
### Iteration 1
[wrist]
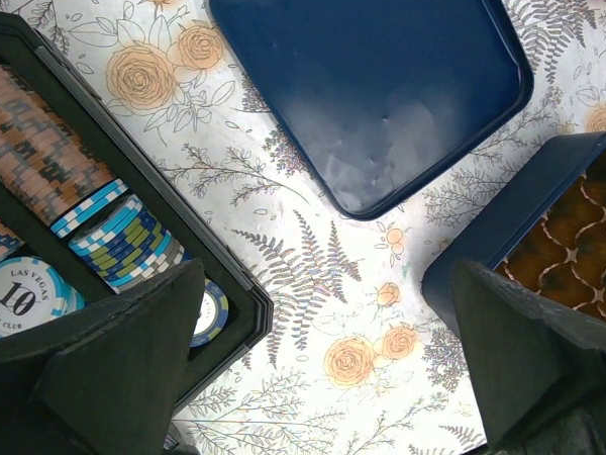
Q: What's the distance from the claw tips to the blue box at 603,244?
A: Looks like 28.9 centimeters.

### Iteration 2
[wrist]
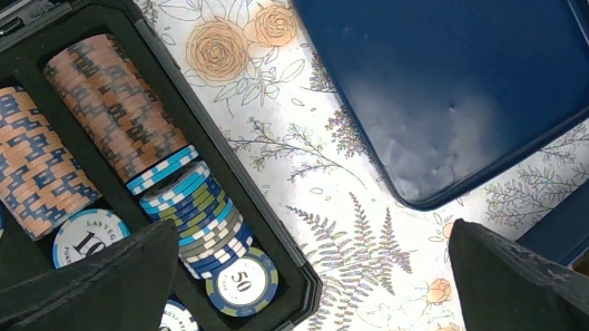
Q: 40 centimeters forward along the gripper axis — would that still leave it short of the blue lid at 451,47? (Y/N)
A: N.
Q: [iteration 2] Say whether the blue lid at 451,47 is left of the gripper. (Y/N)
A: N.
